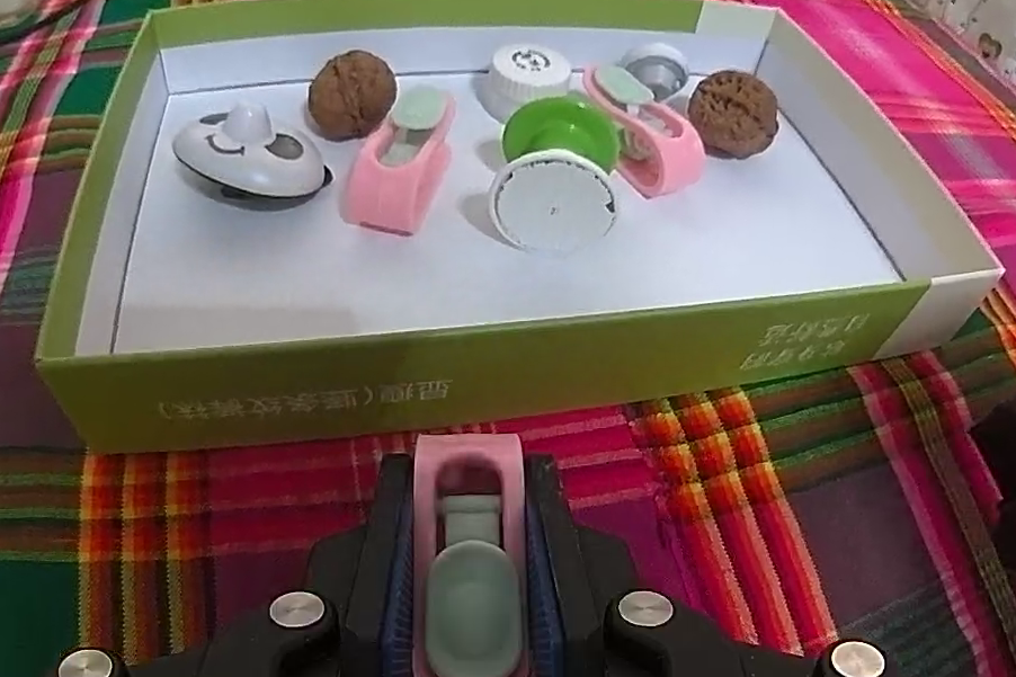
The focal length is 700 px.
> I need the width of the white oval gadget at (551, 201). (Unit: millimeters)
32 mm
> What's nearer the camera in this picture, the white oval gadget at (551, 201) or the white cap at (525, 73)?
The white oval gadget
